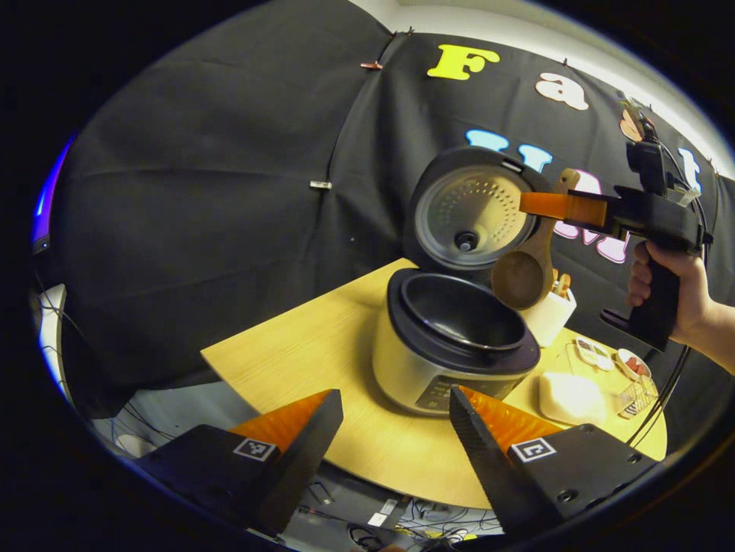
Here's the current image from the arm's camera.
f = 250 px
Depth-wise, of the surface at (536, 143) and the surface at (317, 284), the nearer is the surface at (536, 143).
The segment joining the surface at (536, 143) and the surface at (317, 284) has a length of 1.139 m.
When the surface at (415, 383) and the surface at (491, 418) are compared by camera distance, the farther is the surface at (415, 383).
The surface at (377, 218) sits 0.944 m from the camera.
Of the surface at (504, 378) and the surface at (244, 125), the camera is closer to the surface at (504, 378).
